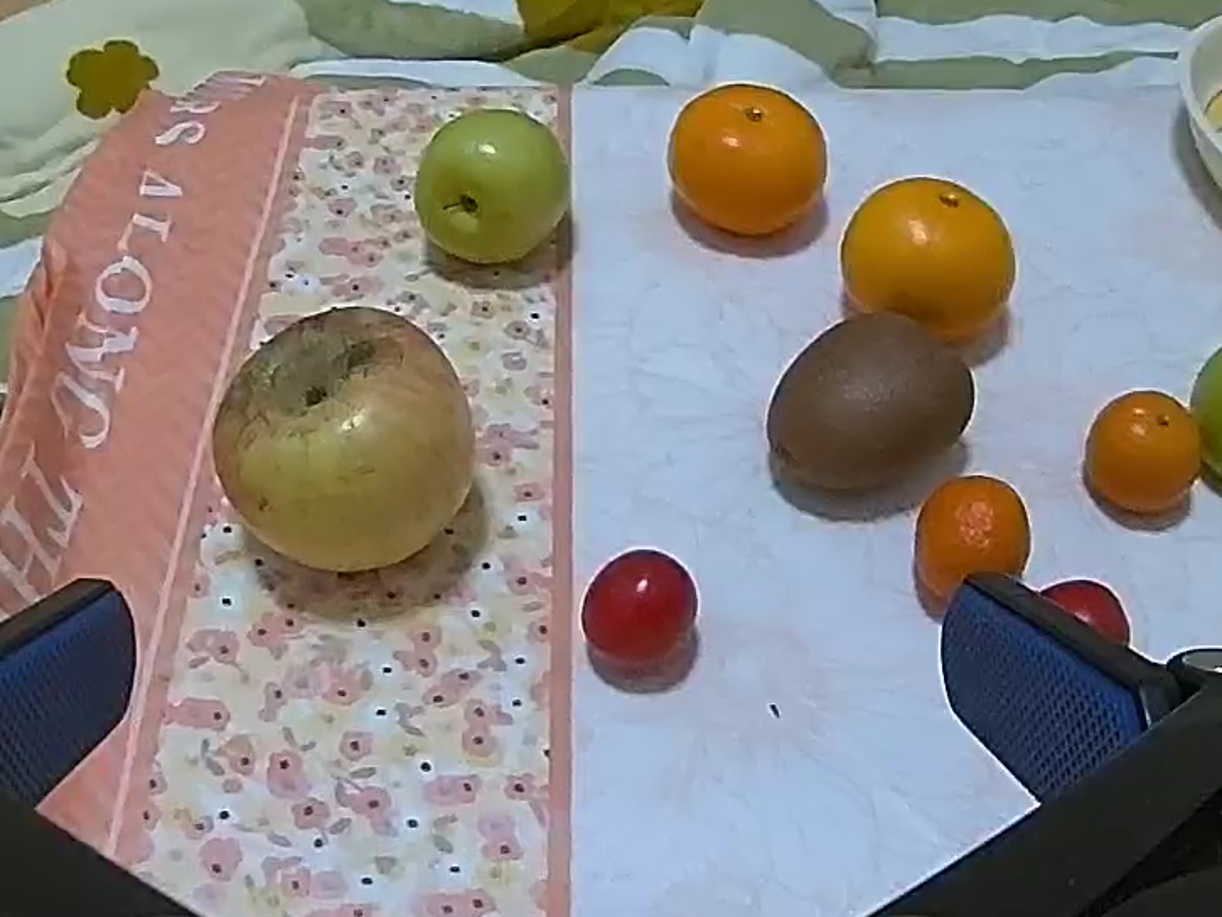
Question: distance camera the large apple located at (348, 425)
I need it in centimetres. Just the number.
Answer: 31.5

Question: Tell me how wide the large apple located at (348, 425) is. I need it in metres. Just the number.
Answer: 0.067

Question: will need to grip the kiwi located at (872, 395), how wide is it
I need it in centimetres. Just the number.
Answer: 6.1

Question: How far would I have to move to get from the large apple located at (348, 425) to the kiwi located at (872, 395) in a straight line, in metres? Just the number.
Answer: 0.147

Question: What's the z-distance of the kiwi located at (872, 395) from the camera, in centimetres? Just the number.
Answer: 35.1

